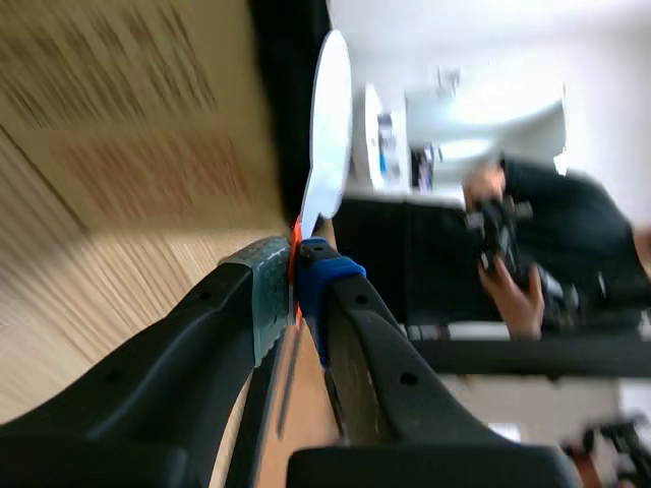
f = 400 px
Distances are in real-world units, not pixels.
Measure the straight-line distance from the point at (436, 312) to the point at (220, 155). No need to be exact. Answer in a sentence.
Between the point at (436, 312) and the point at (220, 155), the distance is 88 centimeters.
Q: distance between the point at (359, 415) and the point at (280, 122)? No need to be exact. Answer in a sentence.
Measured point to point, the point at (359, 415) and the point at (280, 122) are 8 centimeters apart.
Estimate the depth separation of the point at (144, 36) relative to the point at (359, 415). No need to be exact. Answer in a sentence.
The distance from the camera to the point at (144, 36) exceeds that to the point at (359, 415) by 4 centimeters.
